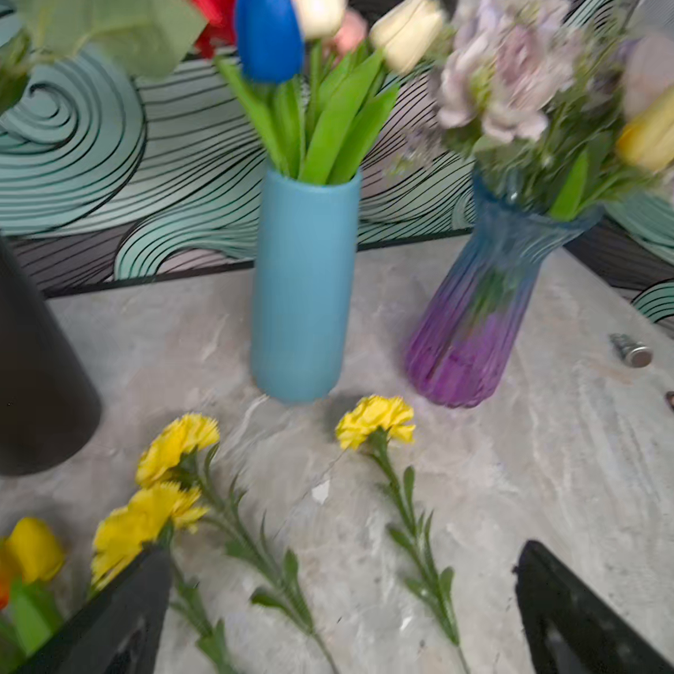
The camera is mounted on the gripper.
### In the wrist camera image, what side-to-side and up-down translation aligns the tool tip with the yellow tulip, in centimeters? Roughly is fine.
Right 18 centimetres; up 9 centimetres.

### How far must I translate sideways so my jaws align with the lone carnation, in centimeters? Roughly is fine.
Right 3 centimetres.

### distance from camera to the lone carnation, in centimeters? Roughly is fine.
36 centimetres.

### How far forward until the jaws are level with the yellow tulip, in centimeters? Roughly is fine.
18 centimetres.

